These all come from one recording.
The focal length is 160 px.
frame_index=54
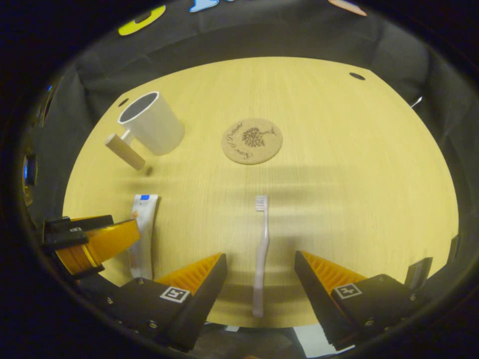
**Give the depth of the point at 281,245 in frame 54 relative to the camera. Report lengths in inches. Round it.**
around 6 in

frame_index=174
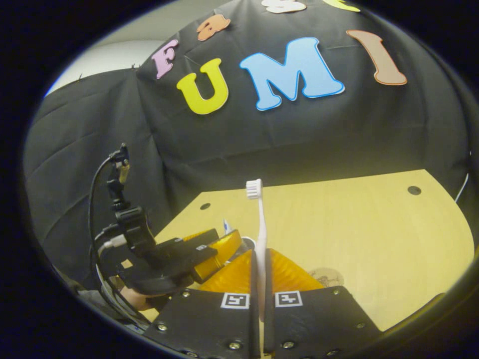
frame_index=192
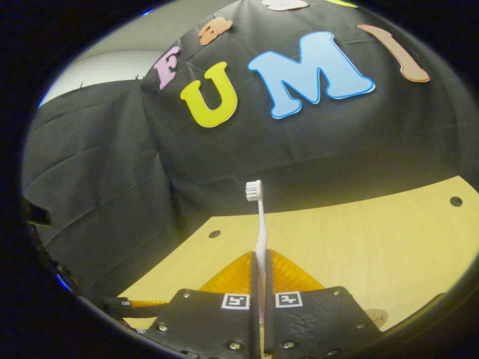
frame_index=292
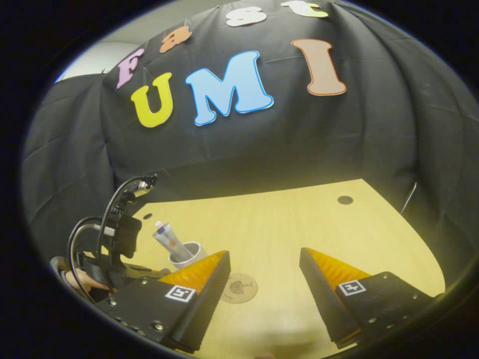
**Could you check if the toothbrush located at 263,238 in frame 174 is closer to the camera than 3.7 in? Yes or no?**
no

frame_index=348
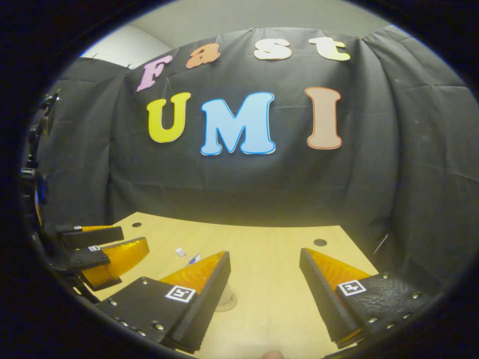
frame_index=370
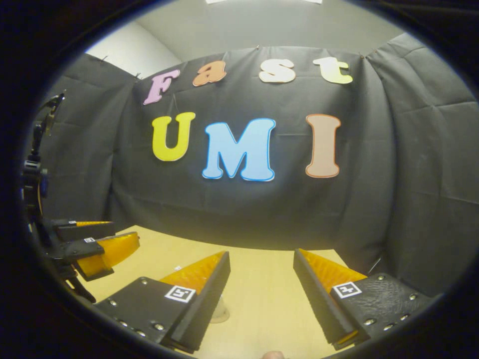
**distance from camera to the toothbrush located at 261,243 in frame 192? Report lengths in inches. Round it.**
around 6 in

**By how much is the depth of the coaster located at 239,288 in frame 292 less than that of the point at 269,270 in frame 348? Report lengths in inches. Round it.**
6 in

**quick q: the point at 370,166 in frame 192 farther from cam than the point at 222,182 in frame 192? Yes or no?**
no

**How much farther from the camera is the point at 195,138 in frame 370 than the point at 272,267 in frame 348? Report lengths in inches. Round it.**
15 in

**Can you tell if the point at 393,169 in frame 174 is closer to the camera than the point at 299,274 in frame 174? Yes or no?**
no

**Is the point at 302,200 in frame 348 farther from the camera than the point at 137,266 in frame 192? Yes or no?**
no

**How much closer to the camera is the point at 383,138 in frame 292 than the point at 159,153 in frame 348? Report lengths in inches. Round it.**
17 in

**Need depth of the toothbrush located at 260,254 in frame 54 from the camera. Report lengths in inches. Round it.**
around 6 in

